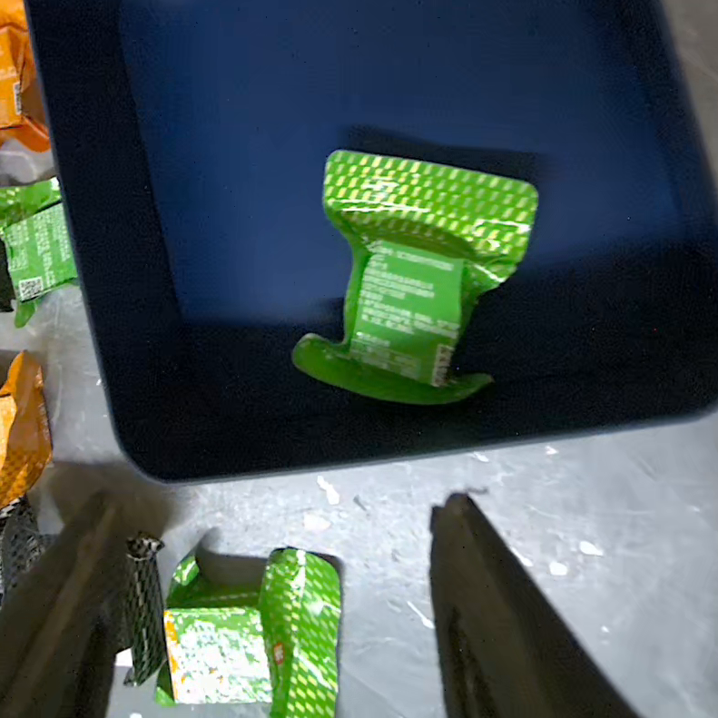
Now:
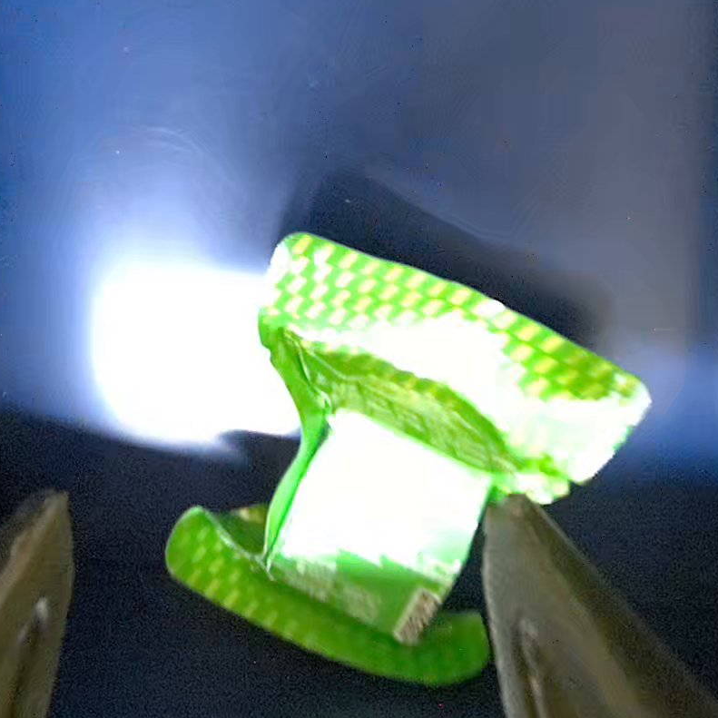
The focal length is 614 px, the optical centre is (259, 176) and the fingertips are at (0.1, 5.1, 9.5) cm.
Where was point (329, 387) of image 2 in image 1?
[366, 234]
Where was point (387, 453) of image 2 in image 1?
[402, 262]
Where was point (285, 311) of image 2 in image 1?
[336, 197]
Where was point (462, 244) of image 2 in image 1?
[426, 146]
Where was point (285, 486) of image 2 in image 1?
[350, 297]
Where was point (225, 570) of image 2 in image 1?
[329, 361]
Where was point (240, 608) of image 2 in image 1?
[340, 383]
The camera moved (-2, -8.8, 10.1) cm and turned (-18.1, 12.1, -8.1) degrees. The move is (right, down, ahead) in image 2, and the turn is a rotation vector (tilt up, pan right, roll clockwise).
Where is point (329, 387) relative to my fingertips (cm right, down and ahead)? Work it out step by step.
Same point in image 1: (366, 234)
Lens distortion: small
Corrected for the turn = (366, 234) rotated by (18.1, -12.1, 8.1) degrees = (240, 44)
Shift in y = 44 - 387 = -343 px
Pixels from centre = 44 - 176 = -132 px
Depth = (focal length × move down - pixels from centre × move ahead) / shift = (614 × (-8.8) - (-132) × 10.1) / (-343) = (-5403.2 - (-1333.2)) / (-343) = -4070 / (-343) = 11.9 cm
Right of the camera ≈ 1.4 cm
Down from the camera ≈ 3.8 cm
From the fingertips = (right, down, depth) - fingertips = (1.4, 3.8, 11.9) - (0.1, 5.1, 9.5) = (1.3, -1.3, 2.4) cm
Between the fingers? no
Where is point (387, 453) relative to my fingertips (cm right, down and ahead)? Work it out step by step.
Same point in image 1: (402, 262)
Lens distortion: small
Corrected for the turn = (402, 262) rotated by (18.1, -12.1, 8.1) degrees = (270, 76)
Shift in y = 76 - 453 = -377 px
Pixels from centre = 76 - 176 = -100 px
Depth = (focal length × move down - pixels from centre × move ahead) / shift = (614 × (-8.8) - (-100) × 10.1) / (-377) = (-5403.2 - (-1010)) / (-377) = -4393.2 / (-377) = 11.7 cm
Right of the camera ≈ 2.4 cm
Down from the camera ≈ 4.9 cm
From the fingertips = (right, down, depth) - fingertips = (2.4, 4.9, 11.7) - (0.1, 5.1, 9.5) = (2.3, -0.2, 2.2) cm
Between the fingers? no
